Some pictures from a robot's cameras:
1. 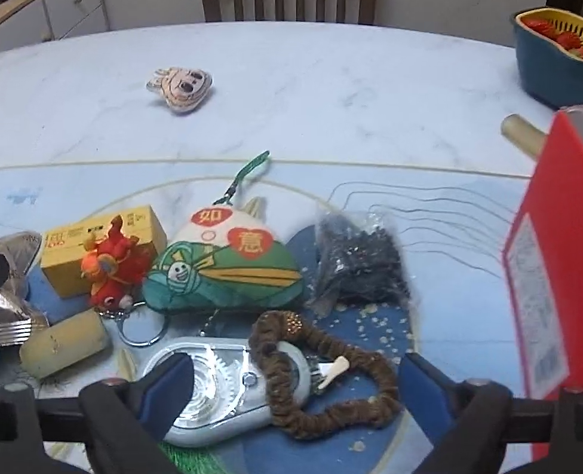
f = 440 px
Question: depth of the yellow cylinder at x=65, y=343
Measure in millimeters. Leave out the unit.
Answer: 211

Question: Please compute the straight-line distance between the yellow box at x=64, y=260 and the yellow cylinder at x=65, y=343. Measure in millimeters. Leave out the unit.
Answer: 49

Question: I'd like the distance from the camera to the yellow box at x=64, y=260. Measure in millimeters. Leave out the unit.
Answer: 232

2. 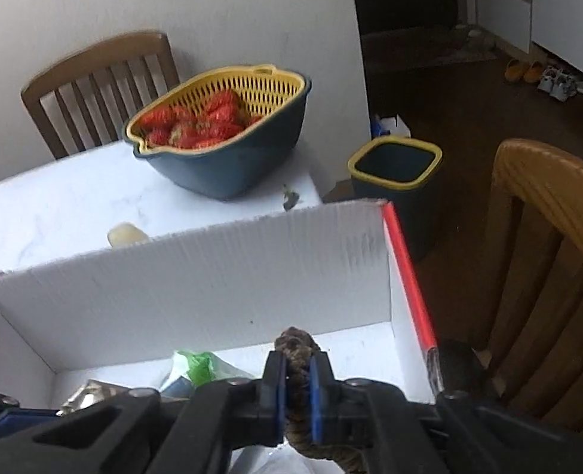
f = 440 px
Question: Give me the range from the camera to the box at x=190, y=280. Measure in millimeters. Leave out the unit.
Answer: 270

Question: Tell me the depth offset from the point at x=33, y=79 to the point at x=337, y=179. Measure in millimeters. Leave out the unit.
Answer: 484

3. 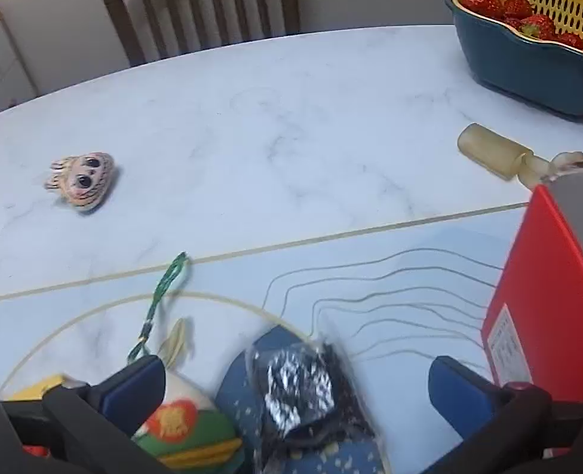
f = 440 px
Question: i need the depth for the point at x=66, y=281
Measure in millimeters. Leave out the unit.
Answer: 286

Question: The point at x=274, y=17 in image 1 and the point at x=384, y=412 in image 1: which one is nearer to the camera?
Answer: point at x=384, y=412 in image 1

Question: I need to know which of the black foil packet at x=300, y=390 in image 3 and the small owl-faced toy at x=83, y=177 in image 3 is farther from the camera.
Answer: small owl-faced toy

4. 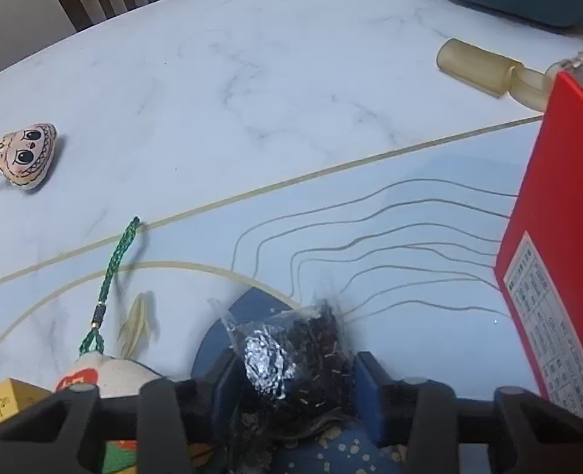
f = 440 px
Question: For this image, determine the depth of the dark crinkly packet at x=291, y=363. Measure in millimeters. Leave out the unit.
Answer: 131

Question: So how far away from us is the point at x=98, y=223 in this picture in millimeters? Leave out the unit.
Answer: 247

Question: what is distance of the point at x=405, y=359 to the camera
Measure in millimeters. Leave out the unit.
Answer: 174

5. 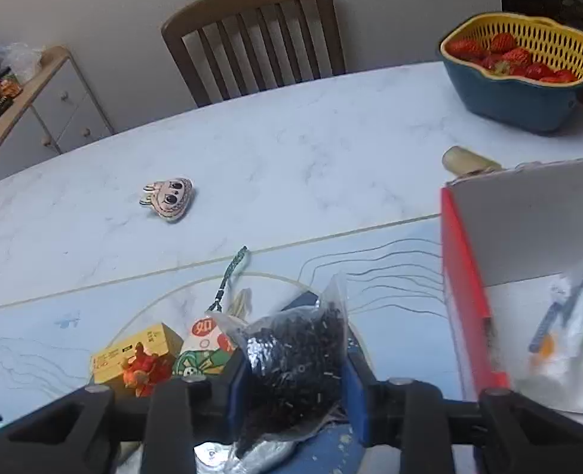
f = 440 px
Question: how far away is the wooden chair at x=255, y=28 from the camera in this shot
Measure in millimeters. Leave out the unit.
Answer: 1142

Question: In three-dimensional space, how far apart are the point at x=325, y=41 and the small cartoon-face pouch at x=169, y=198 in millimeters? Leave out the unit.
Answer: 859

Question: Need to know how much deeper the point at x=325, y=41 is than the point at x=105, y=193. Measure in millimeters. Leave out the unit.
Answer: 575

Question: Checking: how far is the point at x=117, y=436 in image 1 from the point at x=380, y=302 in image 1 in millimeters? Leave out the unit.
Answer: 197

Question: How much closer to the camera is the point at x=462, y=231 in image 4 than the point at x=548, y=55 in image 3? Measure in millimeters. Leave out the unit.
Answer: 75

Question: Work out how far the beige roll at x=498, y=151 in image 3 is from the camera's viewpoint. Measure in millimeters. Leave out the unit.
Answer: 292

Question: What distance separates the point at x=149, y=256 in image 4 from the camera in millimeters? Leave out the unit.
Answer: 226

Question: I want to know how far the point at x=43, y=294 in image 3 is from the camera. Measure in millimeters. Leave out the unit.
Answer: 281

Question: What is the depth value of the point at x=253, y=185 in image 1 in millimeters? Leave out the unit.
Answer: 318

